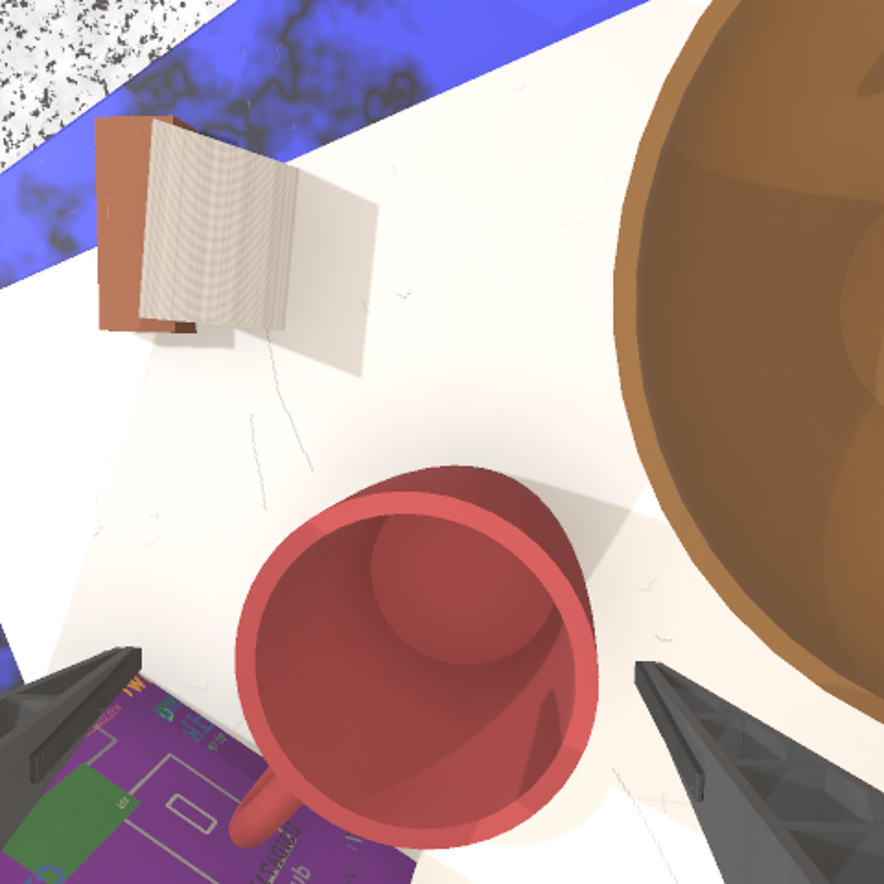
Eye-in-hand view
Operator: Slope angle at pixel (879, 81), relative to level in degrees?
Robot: Around 40 degrees
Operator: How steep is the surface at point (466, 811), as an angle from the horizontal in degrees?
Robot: Around 89 degrees
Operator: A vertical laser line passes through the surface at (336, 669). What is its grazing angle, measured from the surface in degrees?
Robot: Around 4 degrees
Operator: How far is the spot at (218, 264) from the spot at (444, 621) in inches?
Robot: Around 5.1 in
